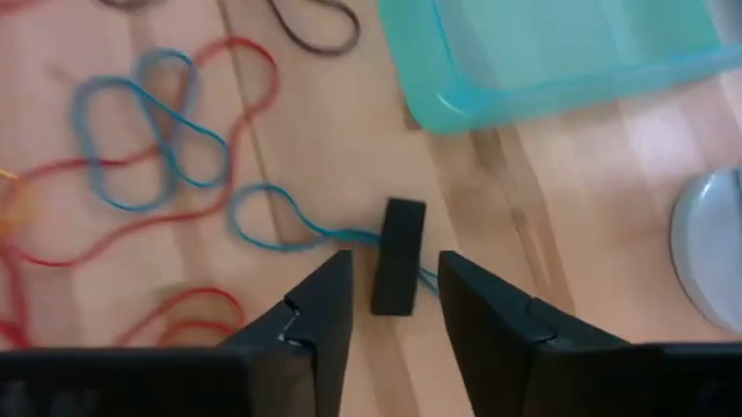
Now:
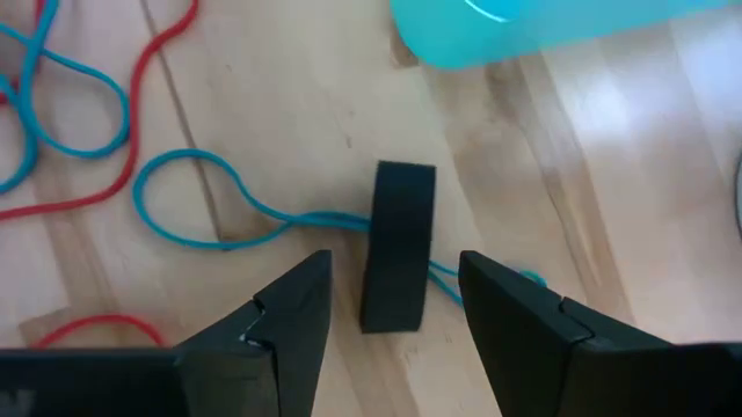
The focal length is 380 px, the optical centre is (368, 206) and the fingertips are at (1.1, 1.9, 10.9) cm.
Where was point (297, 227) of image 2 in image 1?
[331, 239]
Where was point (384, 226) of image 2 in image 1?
[389, 241]
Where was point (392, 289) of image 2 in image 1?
[393, 284]
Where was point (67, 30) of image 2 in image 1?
[195, 105]
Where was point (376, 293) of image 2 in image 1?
[382, 286]
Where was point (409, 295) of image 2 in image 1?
[404, 289]
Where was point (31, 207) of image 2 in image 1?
[165, 217]
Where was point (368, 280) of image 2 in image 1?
[377, 278]
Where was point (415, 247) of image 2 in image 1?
[409, 255]
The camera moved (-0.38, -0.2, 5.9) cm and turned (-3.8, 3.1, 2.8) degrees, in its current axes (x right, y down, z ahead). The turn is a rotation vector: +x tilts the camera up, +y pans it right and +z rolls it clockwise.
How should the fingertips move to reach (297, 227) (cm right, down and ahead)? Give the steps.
Match in image 1: (331, 239)
Lens distortion: small, but there's too little parallax to triangulate reliably
Depth ≈ 12.6 cm
Right of the camera = (x - centre x) · depth / focal length = (297 - 368) · 12.6 / 380 = -2.4 cm
Down from the camera = (y - centre y) · depth / focal length = (227 - 206) · 12.6 / 380 = 0.7 cm
Offset = (right, down, depth) - fingertips = (-2.4, 0.7, 12.6) - (1.1, 1.9, 10.9) = (-3.5, -1.2, 1.7) cm
Would the fingertips close on that exact spot? no
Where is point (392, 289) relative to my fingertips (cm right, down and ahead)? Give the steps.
Match in image 1: (393, 284)
Lens distortion: small
With the camera's turn undone = (393, 284) rotated by (3.8, -3.1, -2.8) degrees = (375, 257)
Disparity in y = 257 - 289 = -32 px
Pixels from centre = 257 - 206 = 51 px
Depth = (focal length · move down - pixels from centre · move ahead) / disparity = (380 · (-0.2) - 51 · 5.9) / (-32) = (-76 - 300.9) / (-32) = -376.9 / (-32) = 11.8 cm
Right of the camera = (x - centre x) · depth / focal length = (392 - 368) · 11.8 / 380 = 0.7 cm
Down from the camera = (y - centre y) · depth / focal length = (289 - 206) · 11.8 / 380 = 2.6 cm
Offset = (right, down, depth) - fingertips = (0.7, 2.6, 11.8) - (1.1, 1.9, 10.9) = (-0.4, 0.7, 0.9) cm
Would the fingertips close on that exact spot? maybe
